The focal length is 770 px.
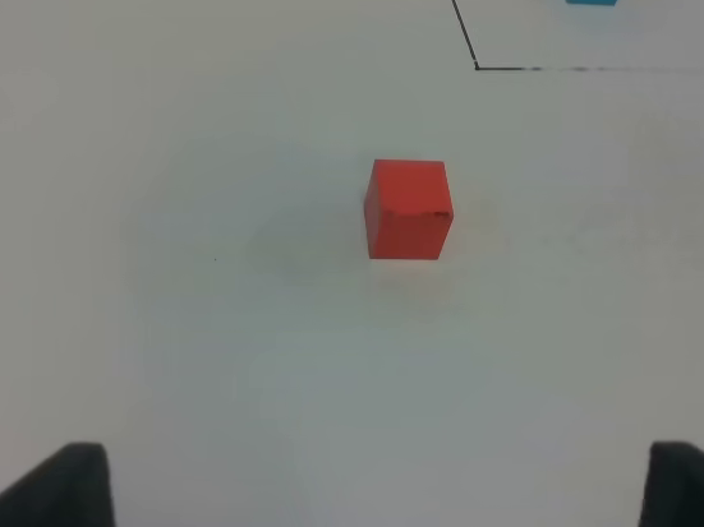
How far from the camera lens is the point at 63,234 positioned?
0.425 m

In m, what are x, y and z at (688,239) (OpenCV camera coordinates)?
(0.204, -0.015, 0.474)

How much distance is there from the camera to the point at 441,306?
424 mm

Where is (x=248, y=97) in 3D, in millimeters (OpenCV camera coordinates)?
(-67, -107, 504)

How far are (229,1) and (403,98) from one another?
149 mm

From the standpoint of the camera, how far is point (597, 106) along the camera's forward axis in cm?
53.6

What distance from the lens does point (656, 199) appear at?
1.608ft

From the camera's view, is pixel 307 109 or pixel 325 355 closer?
pixel 325 355

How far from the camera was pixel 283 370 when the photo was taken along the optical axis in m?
0.391

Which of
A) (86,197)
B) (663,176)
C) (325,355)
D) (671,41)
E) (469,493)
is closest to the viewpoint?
(469,493)

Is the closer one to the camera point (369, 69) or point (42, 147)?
point (42, 147)

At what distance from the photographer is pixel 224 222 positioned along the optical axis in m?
0.442

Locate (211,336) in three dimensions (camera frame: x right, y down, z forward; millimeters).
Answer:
(-72, 37, 398)

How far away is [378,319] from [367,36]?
237 millimetres

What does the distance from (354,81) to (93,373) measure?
10.29 inches

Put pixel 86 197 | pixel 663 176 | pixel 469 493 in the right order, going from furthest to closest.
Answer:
pixel 663 176 > pixel 86 197 > pixel 469 493

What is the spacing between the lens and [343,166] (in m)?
0.477

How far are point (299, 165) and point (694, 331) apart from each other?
0.246 metres

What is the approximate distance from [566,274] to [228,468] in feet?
0.720

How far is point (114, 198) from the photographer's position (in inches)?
17.48

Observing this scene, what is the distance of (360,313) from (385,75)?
0.194 meters

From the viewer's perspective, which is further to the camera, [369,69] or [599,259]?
[369,69]

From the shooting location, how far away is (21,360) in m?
0.379
